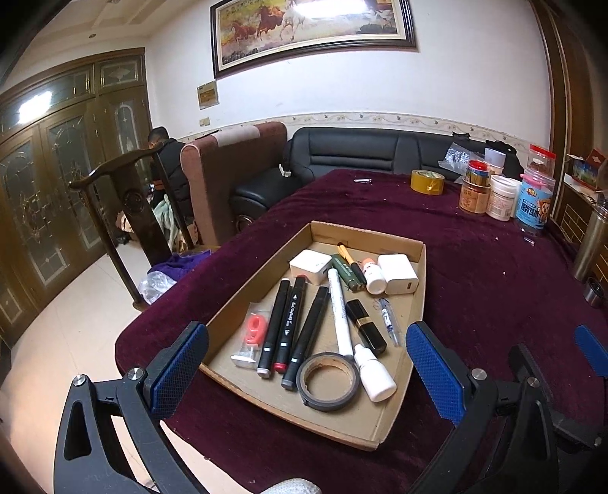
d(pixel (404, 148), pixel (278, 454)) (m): 1.652
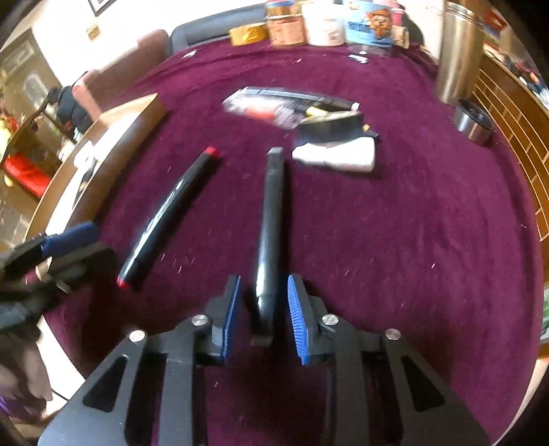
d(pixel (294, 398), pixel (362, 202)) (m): 0.141
